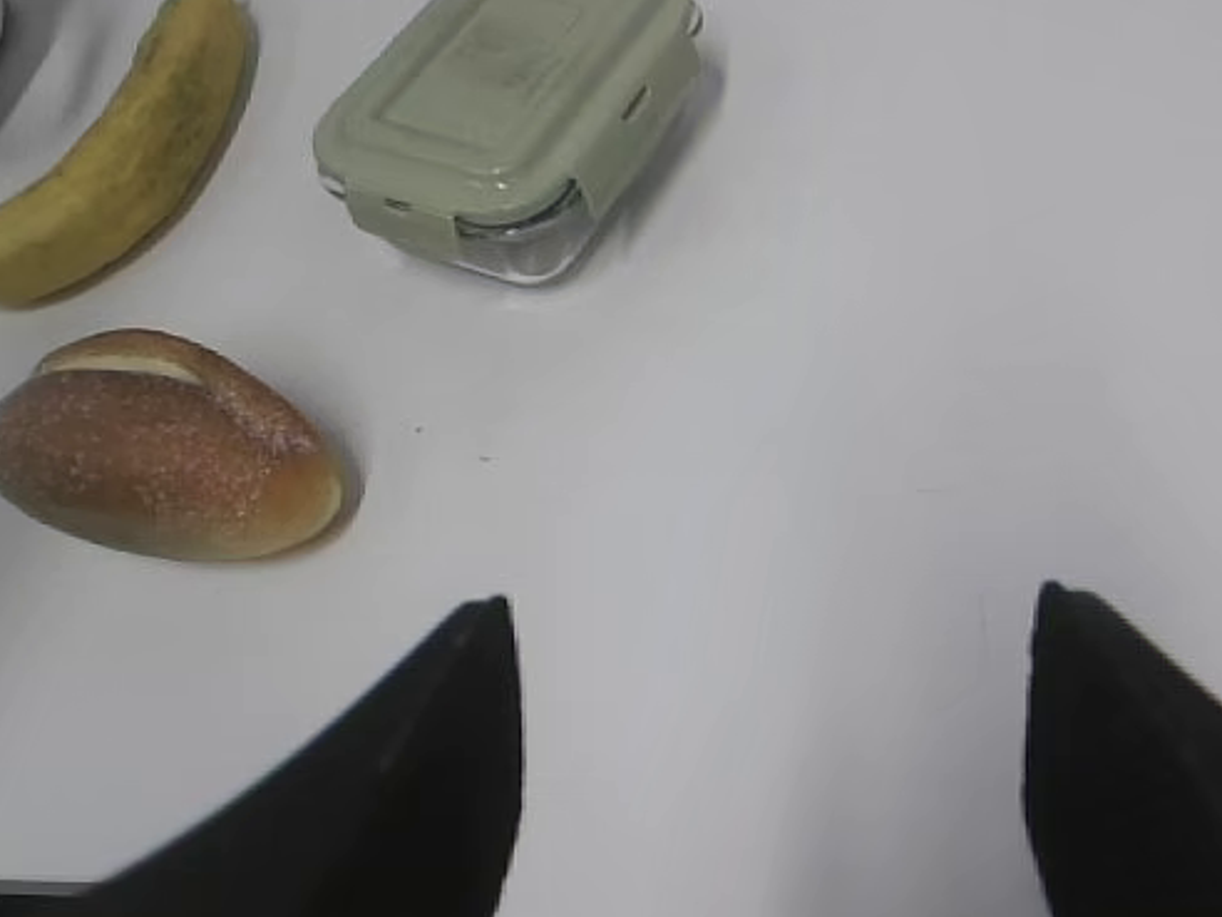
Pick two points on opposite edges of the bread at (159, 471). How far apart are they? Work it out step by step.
Actual size ≈ 6.4 cm
Opposite edges: (133, 549), (200, 349)
Apparent size = √((200 − 133)² + (549 − 349)²) = 211 px
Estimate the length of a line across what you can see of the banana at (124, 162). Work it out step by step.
Actual size ≈ 16.2 cm
Opposite edges: (5, 304), (245, 20)
Apparent size = √((245 − 5)² + (304 − 20)²) = 372 px
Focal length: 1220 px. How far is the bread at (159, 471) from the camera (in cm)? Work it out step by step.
Distance = focal length × actual size / apparent size = 1220 × 6.4 / 211 = 37.0 cm
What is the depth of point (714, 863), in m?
0.330
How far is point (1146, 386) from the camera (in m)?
0.404
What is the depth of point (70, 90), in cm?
54.9
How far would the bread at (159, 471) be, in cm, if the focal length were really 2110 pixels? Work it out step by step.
Distance = focal length × actual size / apparent size = 2110 × 6.4 / 211 = 64.0 cm
